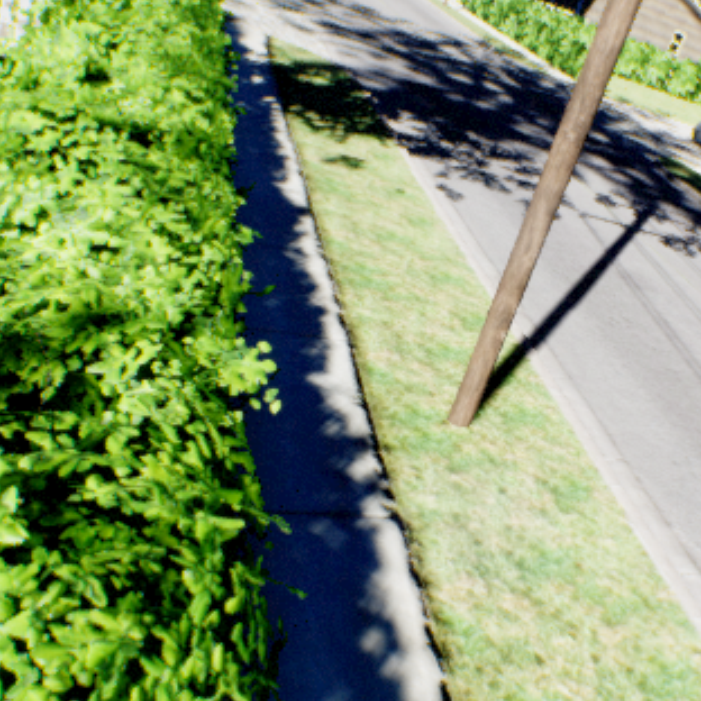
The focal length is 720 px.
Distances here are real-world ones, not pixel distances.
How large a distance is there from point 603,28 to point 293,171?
643cm

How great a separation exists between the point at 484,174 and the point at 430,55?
1306cm

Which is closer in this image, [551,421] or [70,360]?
[70,360]

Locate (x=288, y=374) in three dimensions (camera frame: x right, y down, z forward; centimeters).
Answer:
(-45, 19, 611)

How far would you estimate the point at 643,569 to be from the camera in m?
4.97

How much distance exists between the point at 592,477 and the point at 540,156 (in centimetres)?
1216

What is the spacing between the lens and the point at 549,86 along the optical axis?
27.4 meters

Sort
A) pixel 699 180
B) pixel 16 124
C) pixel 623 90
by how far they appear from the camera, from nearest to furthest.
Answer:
pixel 16 124 → pixel 699 180 → pixel 623 90

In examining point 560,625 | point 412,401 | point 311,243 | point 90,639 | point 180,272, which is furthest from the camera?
point 311,243

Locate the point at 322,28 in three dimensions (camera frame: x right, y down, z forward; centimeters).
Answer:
(-66, -974, 2231)

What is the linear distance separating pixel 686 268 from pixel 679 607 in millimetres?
8805

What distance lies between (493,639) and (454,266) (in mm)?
5547

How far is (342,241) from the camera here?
8711 millimetres

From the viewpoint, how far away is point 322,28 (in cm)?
2231

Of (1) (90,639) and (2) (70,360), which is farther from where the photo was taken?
(2) (70,360)

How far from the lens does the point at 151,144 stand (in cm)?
501

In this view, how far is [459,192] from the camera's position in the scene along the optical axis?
12.1m

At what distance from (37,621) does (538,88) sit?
89.8ft

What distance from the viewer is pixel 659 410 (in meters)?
7.31

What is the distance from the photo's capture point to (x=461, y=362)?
6931 millimetres

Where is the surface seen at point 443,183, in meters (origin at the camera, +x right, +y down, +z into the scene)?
(1.67, -2.89, 12.31)

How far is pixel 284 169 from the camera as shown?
10.3 m

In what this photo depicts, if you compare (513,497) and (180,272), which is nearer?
(180,272)
